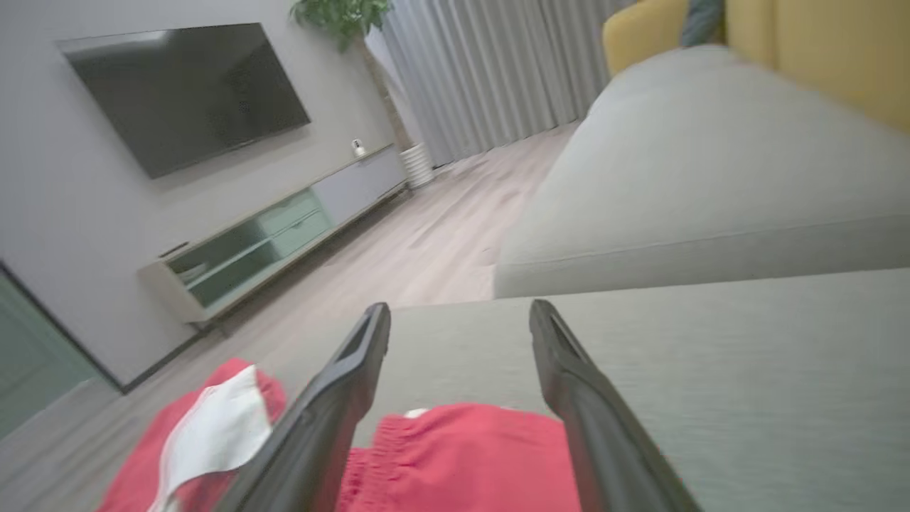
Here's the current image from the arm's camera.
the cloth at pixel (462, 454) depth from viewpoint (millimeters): 167
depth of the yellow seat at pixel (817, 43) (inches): 27.7
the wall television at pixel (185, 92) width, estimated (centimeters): 73.8
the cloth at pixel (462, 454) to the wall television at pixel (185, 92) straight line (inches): 105.4
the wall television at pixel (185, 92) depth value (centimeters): 197.3
